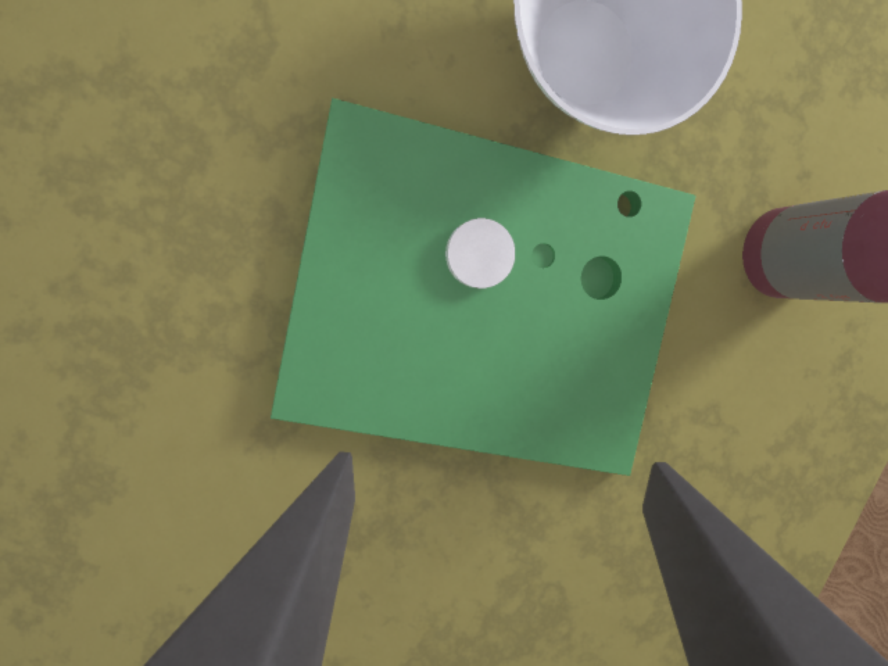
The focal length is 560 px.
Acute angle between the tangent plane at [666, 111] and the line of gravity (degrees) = 23
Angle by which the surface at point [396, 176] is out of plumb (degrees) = 90
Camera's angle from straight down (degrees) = 11
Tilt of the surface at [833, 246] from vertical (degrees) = 0
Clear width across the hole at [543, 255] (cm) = 1.3
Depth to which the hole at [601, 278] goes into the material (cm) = 1.0
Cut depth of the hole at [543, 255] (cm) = 0.3
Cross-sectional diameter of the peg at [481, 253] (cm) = 3.4
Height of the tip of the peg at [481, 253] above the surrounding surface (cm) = 0.8
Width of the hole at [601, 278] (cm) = 2.3
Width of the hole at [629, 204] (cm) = 1.4
